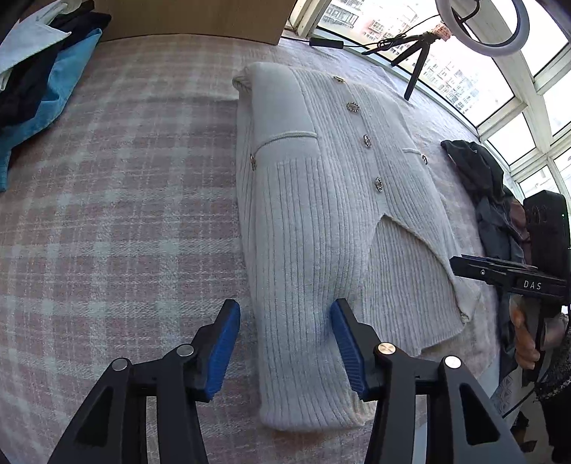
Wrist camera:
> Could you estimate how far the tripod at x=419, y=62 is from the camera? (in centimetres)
around 33.6 centimetres
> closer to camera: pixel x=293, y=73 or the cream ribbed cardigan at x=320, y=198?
the cream ribbed cardigan at x=320, y=198
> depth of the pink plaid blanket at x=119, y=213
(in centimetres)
around 12.9 centimetres
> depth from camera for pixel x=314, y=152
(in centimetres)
around 13.6 centimetres
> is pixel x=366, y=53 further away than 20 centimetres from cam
yes
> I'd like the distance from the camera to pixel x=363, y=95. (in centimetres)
around 18.8 centimetres
